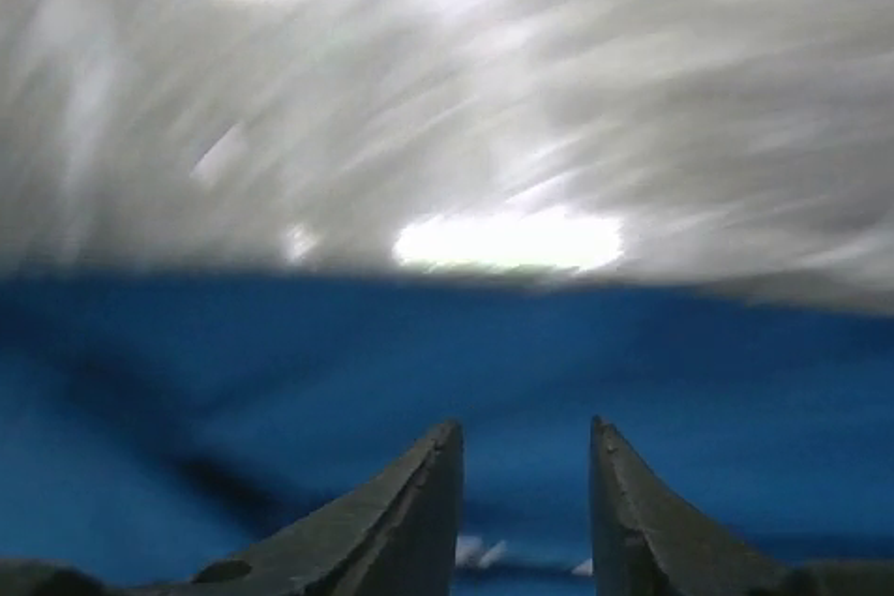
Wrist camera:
the shirt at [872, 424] depth (from camera) (centimeters): 20.6
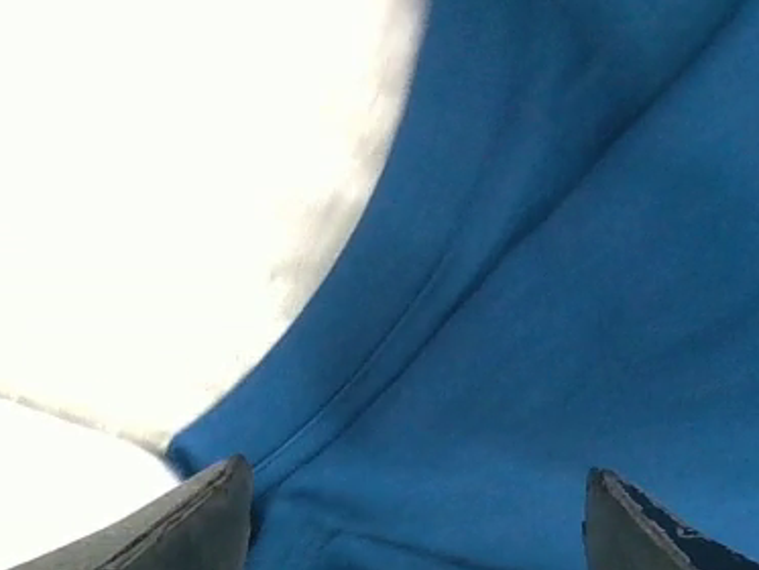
the t-shirt at [717, 263] depth (from camera) (centimeters): 15.8
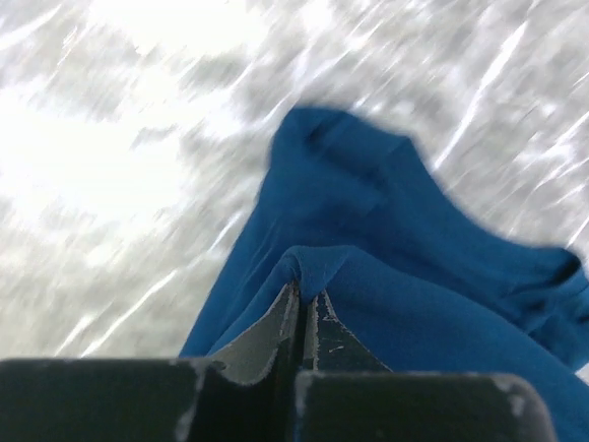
the t-shirt at [427, 305] depth (from camera) (centimeters): 17.7
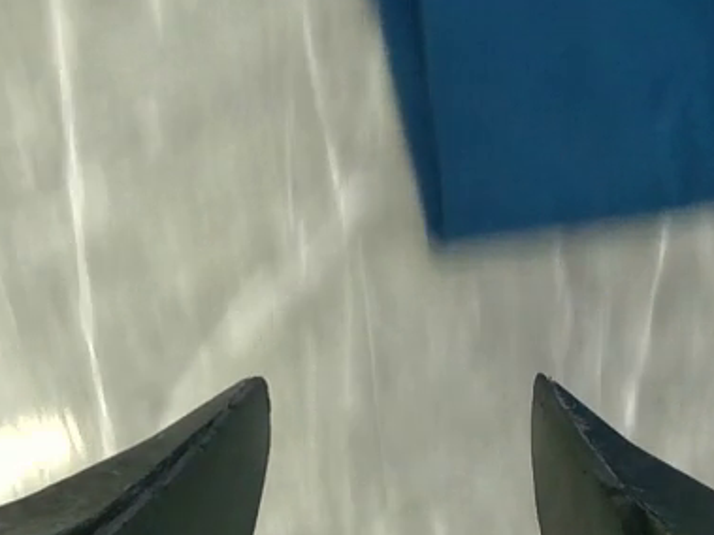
the t-shirt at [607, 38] depth (from camera) (centimeters): 38.0
